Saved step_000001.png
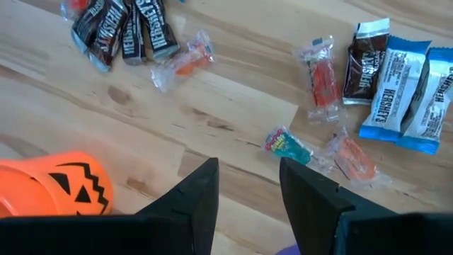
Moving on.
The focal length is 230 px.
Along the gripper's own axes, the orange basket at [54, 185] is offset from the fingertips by 193 mm to the left, 82 mm down and 101 mm forward.
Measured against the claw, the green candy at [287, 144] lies right.
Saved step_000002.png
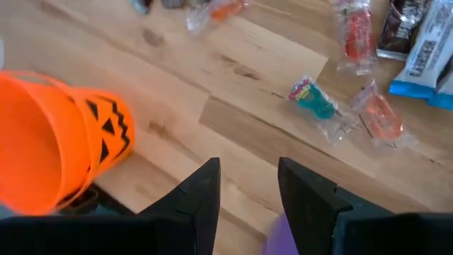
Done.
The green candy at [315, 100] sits 157 mm from the gripper's fingertips.
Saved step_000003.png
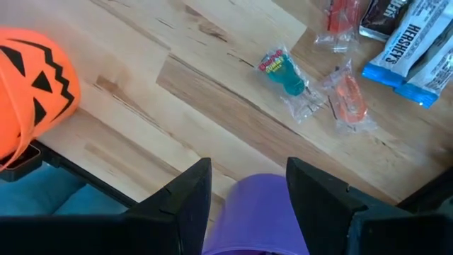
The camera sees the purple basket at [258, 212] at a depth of 213 mm.
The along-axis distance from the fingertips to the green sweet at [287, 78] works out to 126 mm.
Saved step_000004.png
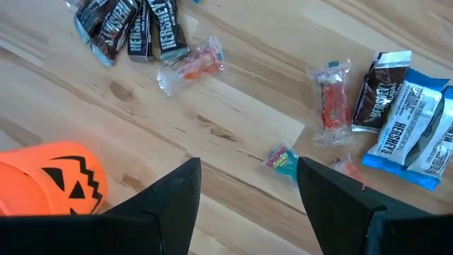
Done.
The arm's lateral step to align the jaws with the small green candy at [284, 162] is 44 mm to the right.
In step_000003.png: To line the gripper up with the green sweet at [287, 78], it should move 43 mm to the right and 23 mm up.
